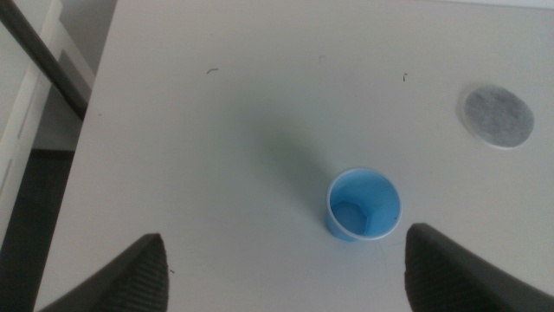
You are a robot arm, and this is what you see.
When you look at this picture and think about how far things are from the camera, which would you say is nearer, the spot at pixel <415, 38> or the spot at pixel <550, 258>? spot at pixel <550, 258>
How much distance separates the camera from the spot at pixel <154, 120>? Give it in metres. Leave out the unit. 0.483
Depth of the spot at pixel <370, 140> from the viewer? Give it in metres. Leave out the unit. 0.481
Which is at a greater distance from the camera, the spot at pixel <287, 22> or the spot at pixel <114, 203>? spot at pixel <287, 22>
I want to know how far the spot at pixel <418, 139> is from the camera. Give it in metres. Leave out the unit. 0.485
